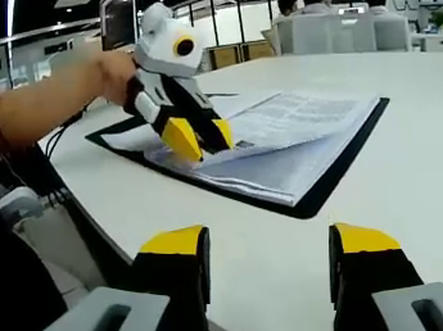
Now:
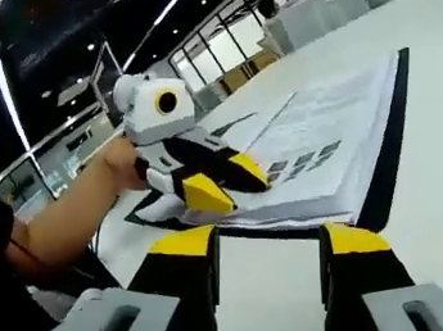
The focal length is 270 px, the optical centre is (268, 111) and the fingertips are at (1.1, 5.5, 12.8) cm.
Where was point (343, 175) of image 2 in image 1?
[297, 169]
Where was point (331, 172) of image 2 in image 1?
[290, 163]
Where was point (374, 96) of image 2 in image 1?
[347, 122]
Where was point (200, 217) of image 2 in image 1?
[170, 159]
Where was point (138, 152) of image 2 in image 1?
[137, 72]
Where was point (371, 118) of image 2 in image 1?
[336, 138]
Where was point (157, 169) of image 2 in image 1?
[149, 96]
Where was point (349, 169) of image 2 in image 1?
[303, 167]
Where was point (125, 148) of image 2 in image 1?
[126, 63]
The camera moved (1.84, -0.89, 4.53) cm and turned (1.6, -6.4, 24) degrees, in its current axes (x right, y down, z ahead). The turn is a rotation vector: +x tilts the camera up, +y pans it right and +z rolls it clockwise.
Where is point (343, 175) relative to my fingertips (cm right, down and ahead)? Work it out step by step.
Match in image 1: (297, 169)
Lens distortion: too large to triangulate
Depth by eye ≈ 17.2 cm
Right of the camera ≈ 5.0 cm
Down from the camera ≈ 4.3 cm
Offset = (right, down, depth) - fingertips = (5.0, 4.3, 17.2) - (1.1, 5.5, 12.8) = (3.9, -1.2, 4.4) cm
Between the fingers? no
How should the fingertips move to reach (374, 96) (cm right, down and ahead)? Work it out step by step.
Match in image 1: (347, 122)
Lens distortion: small
With the camera's turn undone = (347, 122) rotated by (-1.6, 6.4, -24) degrees = (379, 89)
Disparity in y = 89 - 96 = -7 px, too small to triangulate
Depth by eye ≈ 25.7 cm
Right of the camera ≈ 10.6 cm
Down from the camera ≈ -1.5 cm
Offset = (right, down, depth) - fingertips = (10.6, -1.5, 25.7) - (1.1, 5.5, 12.8) = (9.5, -7.0, 12.9) cm
Between the fingers? no
